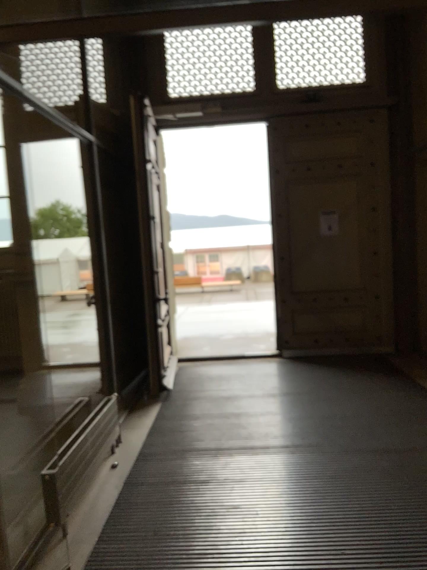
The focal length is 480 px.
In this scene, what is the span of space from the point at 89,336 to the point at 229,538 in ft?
8.82

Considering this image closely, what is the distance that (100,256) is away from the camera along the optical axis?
172 inches

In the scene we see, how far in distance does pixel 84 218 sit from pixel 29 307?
100 cm

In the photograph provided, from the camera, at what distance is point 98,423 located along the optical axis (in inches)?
121

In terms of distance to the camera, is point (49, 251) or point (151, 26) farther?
point (49, 251)

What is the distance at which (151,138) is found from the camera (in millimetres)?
4453

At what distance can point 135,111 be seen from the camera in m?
4.38

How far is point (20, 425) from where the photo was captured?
404 cm

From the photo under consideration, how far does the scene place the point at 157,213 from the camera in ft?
14.9

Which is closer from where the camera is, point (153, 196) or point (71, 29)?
point (71, 29)

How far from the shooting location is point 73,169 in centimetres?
457

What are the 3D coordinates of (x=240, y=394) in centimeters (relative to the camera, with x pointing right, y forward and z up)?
(24, 451, -104)

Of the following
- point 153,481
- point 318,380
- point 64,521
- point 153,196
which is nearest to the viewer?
point 64,521

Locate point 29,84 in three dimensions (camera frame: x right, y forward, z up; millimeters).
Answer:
(-1682, 4355, 1800)

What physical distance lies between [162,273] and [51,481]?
2597 millimetres

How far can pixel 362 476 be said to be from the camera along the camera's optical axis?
291cm

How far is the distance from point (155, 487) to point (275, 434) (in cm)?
106

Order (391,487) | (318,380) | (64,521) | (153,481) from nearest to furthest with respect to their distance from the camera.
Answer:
(64,521)
(391,487)
(153,481)
(318,380)

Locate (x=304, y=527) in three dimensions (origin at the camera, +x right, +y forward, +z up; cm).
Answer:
(46, 244, -124)

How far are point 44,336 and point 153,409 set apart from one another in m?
1.30

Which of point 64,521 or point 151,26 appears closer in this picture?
point 151,26

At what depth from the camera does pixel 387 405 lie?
160 inches

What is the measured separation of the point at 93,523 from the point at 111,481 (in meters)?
0.44
